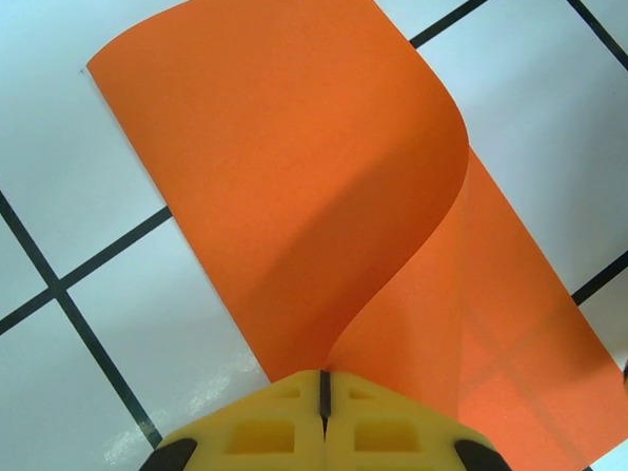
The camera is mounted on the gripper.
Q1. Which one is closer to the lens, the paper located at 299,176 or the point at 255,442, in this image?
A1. point at 255,442

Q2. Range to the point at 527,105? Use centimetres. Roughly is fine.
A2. 14

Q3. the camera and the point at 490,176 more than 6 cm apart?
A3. yes

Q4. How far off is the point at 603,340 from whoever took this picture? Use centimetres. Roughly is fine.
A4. 13

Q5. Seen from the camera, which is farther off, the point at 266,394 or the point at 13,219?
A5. point at 13,219

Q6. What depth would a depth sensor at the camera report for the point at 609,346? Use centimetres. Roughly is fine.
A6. 13

